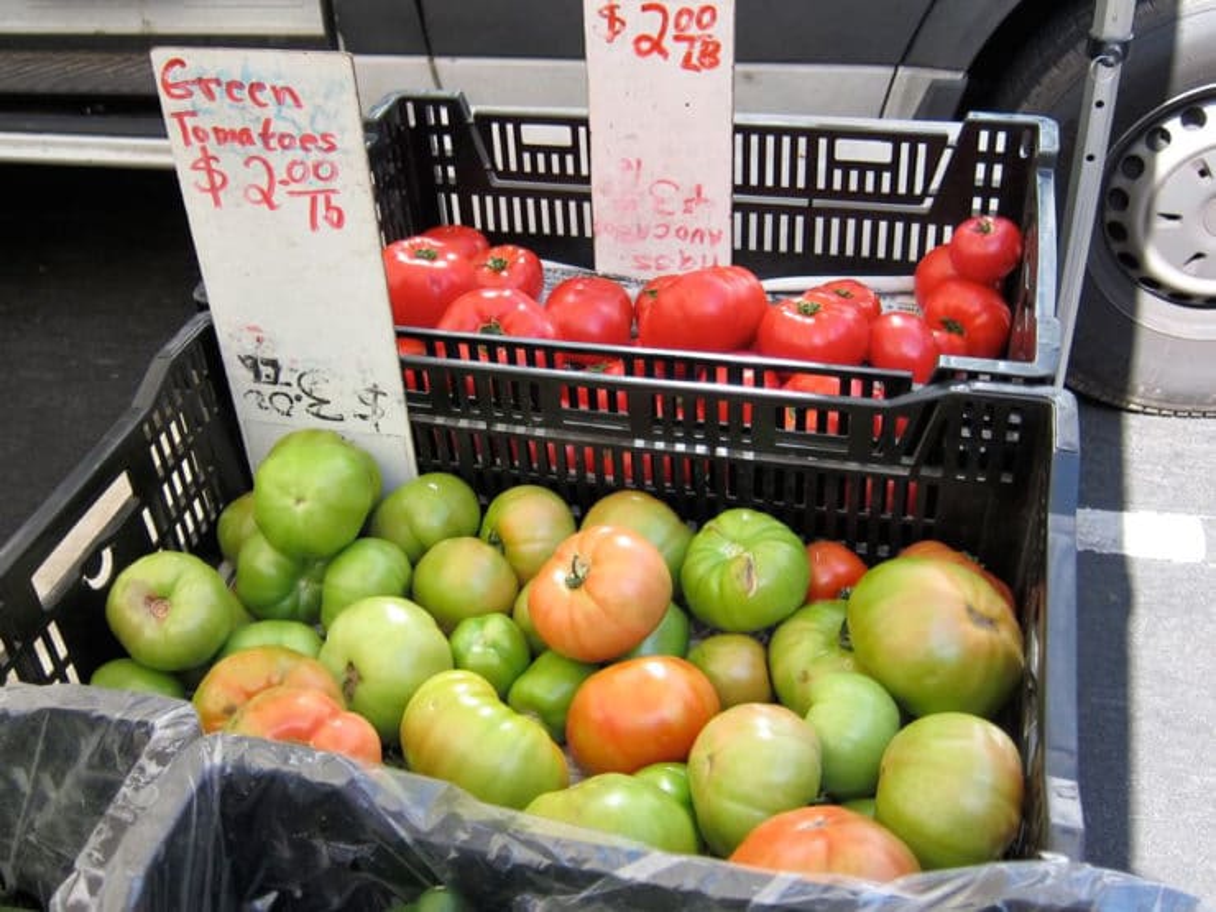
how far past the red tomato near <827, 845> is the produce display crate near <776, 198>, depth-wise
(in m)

roughly 0.534 metres

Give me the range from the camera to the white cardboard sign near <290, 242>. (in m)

roughly 1.135 metres

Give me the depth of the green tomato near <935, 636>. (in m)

roughly 1.017 metres

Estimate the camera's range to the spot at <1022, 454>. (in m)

roughly 1.092 metres

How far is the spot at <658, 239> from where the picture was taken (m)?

roughly 1.391 metres

